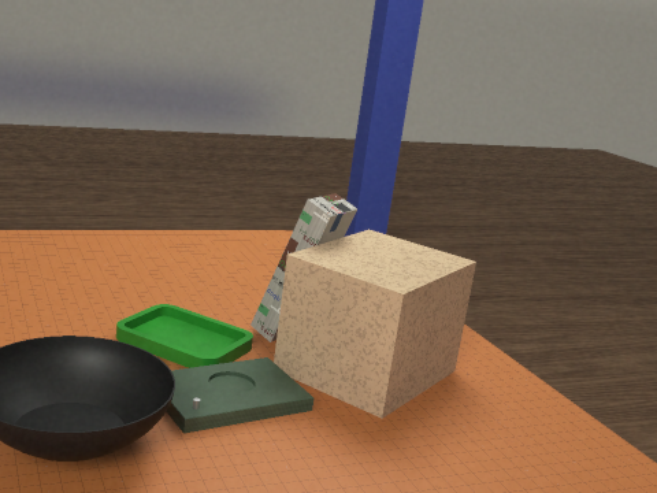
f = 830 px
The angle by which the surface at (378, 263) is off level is 0°.
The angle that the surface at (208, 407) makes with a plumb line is 89°.
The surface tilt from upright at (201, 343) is 90°.
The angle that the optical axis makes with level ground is 17°.
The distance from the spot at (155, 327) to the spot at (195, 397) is 5.9 inches.
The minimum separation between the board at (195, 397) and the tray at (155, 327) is 0.3 inches.
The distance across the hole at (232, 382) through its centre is 1.5 inches.
